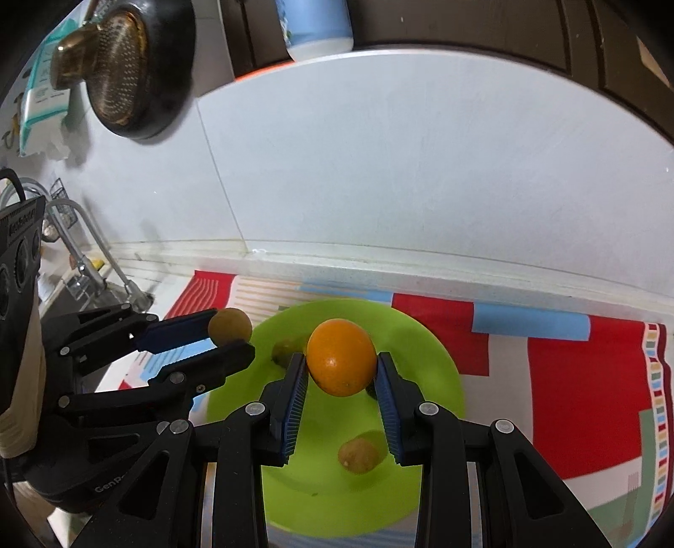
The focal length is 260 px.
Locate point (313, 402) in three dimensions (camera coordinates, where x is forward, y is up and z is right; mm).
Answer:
(204, -95, -23)

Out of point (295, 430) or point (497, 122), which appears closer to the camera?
point (295, 430)

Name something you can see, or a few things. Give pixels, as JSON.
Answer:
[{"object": "tap", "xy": [80, 252]}, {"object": "hanging strainer pan", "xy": [126, 71]}]

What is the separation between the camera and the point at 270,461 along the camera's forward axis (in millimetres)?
63

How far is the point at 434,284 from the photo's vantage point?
0.800 feet

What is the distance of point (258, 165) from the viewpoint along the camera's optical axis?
221mm

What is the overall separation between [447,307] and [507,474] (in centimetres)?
21.1

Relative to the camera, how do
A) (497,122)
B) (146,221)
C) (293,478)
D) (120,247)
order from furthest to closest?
(120,247) > (146,221) > (293,478) > (497,122)

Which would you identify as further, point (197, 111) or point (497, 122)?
point (197, 111)

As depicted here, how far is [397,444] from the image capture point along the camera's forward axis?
0.067 m

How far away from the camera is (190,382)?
10.2 cm

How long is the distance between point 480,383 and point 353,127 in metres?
0.240

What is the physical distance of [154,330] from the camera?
0.119 m

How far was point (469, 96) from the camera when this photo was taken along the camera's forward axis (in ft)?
0.421

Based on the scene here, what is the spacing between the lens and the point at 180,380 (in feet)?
0.318

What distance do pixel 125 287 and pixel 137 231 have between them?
0.119 m

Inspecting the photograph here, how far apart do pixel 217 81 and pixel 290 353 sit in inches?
11.50

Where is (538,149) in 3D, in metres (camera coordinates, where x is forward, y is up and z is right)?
(0.133, 0.107, 0.151)
